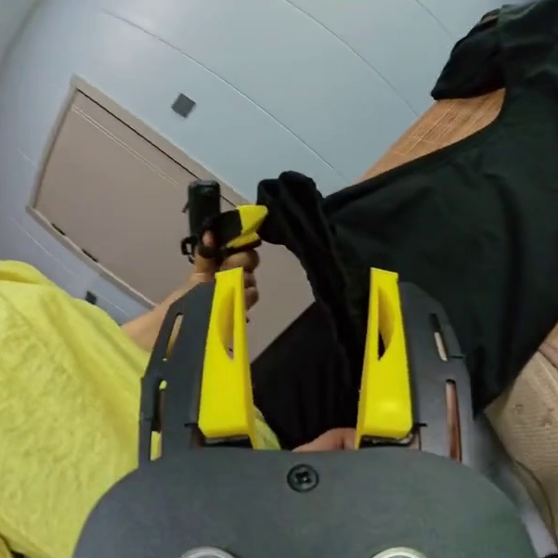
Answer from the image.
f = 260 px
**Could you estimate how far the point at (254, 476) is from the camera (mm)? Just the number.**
44

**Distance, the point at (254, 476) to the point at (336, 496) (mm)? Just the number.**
17

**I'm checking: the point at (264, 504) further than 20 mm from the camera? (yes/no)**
Yes

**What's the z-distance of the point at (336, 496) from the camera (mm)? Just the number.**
39

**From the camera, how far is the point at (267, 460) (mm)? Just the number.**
47

